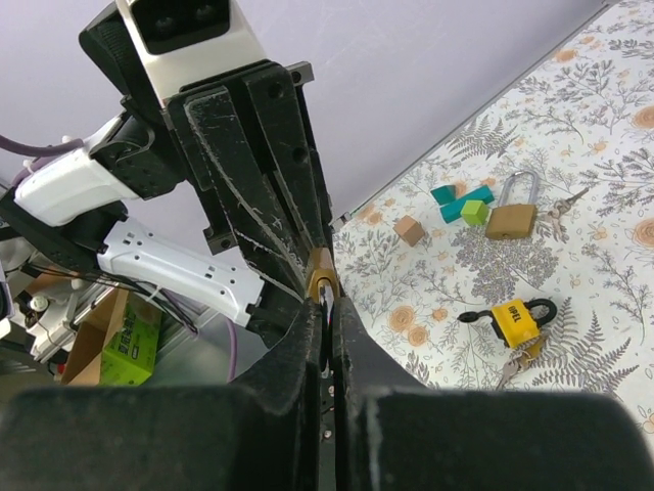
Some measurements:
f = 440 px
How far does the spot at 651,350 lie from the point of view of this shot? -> Around 397 mm.
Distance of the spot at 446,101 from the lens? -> It's about 833 mm away.
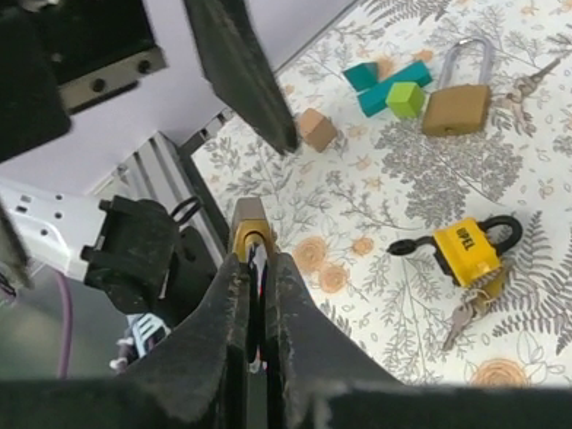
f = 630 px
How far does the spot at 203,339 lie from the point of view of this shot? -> Around 92 mm.
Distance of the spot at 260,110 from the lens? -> It's about 208 mm away.
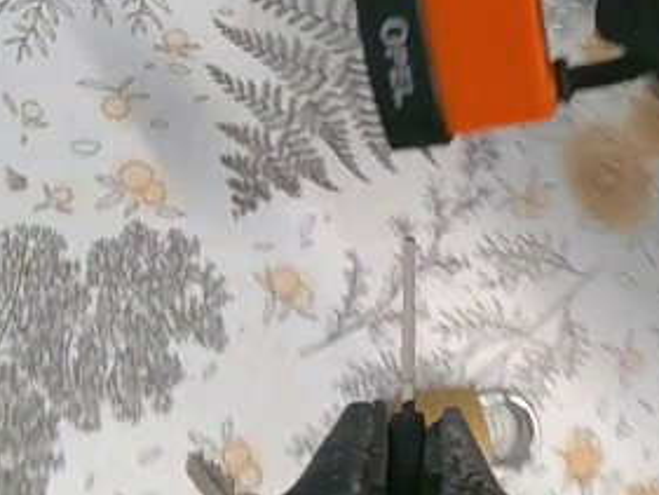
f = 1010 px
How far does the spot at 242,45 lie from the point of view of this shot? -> Around 364 mm.
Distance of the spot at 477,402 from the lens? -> It's about 354 mm away.
